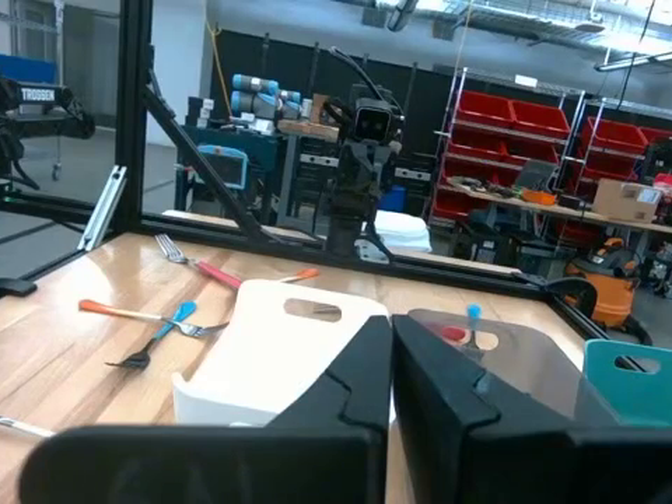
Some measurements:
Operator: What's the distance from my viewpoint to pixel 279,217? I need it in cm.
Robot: 292.7 cm
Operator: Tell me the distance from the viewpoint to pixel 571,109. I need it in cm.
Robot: 424.6 cm
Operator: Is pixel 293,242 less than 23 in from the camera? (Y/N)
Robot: N
